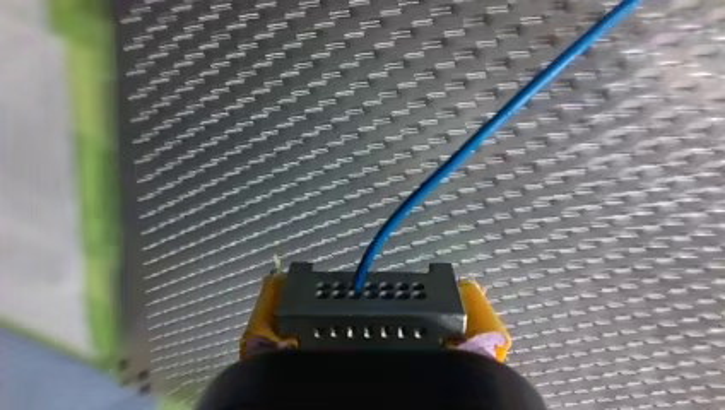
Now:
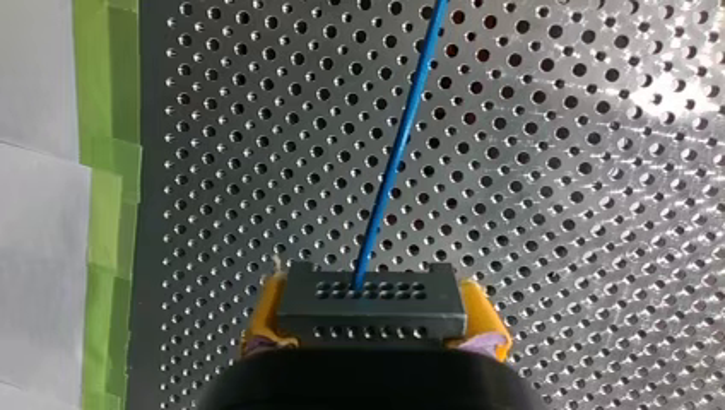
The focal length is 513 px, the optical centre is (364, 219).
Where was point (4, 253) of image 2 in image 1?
[3, 106]
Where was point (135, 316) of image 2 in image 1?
[123, 183]
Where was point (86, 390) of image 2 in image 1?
[85, 238]
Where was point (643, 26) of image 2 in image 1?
out of view
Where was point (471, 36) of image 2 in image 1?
out of view
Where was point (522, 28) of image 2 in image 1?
out of view
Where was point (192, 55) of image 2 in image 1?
out of view
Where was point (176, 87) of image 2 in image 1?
out of view
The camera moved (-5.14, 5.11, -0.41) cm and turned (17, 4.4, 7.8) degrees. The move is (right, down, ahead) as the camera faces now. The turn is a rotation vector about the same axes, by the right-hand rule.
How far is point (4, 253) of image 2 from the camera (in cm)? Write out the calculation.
Same point in image 1: (3, 106)
Lens distortion: small
Without the rotation = (3, 106) rotated by (-17, -4.4, -7.8) degrees = (-59, 313)
Shift in x = -59 − 4 = -63 px
Pixels from centre = -59 − 364 = -423 px
Depth = (focal length × move right − pixels from centre × move ahead) ÷ shift = (513 × (-5.14) − (-423) × (-0.41)) ÷ (-63) = (-2636.82 − 173.43) ÷ (-63) = -2810.25 ÷ (-63) = 44.6 cm
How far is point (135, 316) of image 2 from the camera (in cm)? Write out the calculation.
Same point in image 1: (123, 183)
Lens distortion: small
Without the rotation = (123, 183) rotated by (-17, -4.4, -7.8) degrees = (71, 378)
Shift in x = 71 − 135 = -64 px
Pixels from centre = 71 − 364 = -293 px
Depth = (focal length × move right − pixels from centre × move ahead) ÷ shift = (513 × (-5.14) − (-293) × (-0.41)) ÷ (-64) = (-2636.82 − 120.13) ÷ (-64) = -2756.95 ÷ (-64) = 43.1 cm
